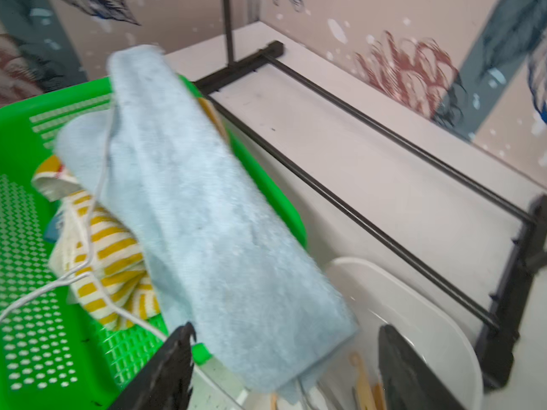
Question: Would the gripper have to move left or right to meet the light-blue towel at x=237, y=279? Format: JSON
Answer: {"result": "left"}

Question: How much reach is still needed along the approach axis to get level with the light-blue towel? Use mm. Format: JSON
Answer: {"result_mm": 102}

